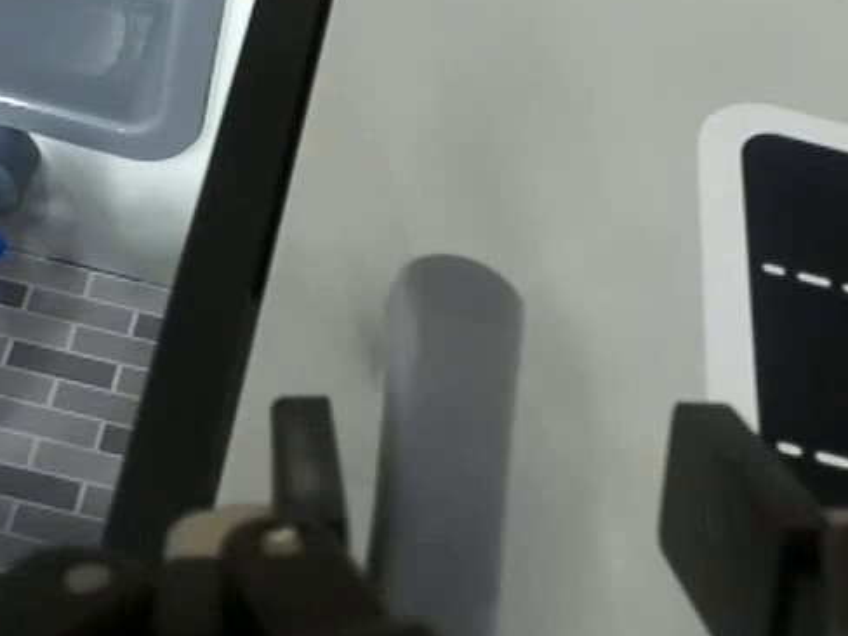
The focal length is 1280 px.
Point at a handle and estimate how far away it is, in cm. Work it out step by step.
Location: (450, 393)
Endpoints: (378, 461), (507, 472)
Size in pixels = √((507 − 378)² + (472 − 461)²) = 129 px
Actual size ≈ 1.6 cm
Distance from the camera = focal length × actual size / size in pixels = 1280 × 1.6 / 129 = 15.9 cm
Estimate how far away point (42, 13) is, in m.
0.488
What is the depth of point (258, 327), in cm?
20.1
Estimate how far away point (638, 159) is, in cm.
23.7
